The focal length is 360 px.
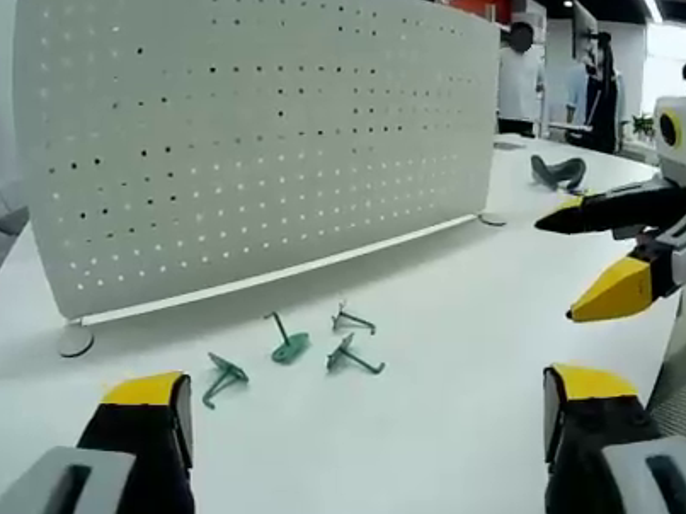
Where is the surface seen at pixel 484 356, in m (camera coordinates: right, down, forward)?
(0.134, 0.100, 0.321)

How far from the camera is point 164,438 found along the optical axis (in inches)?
2.90

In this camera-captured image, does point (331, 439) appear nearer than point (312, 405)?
Yes

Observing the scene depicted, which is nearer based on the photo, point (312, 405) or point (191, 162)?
point (312, 405)

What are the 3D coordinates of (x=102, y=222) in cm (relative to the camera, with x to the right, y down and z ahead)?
(-24.8, -2.7, 31.1)

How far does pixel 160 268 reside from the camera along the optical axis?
1.205ft

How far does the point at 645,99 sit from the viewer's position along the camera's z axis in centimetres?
348.1

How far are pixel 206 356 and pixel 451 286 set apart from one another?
0.980ft

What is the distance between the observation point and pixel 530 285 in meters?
0.43

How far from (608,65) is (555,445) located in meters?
2.42

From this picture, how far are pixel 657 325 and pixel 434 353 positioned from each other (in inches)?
11.76

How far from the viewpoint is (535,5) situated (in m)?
3.74

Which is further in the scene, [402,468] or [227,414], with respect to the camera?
[227,414]

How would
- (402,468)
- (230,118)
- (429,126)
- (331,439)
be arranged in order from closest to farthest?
(402,468) < (331,439) < (230,118) < (429,126)

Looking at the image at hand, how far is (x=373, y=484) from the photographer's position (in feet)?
0.69

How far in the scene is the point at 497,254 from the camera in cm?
51.7

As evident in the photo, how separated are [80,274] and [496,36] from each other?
0.72 m

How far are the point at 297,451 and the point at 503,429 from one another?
157mm

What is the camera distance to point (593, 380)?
0.279 ft

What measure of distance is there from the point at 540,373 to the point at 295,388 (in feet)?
0.73

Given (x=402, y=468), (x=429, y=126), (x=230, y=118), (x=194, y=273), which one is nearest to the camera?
(x=402, y=468)

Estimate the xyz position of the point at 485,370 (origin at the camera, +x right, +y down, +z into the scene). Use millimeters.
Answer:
(130, 109, 305)

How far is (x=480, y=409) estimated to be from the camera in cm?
26.4
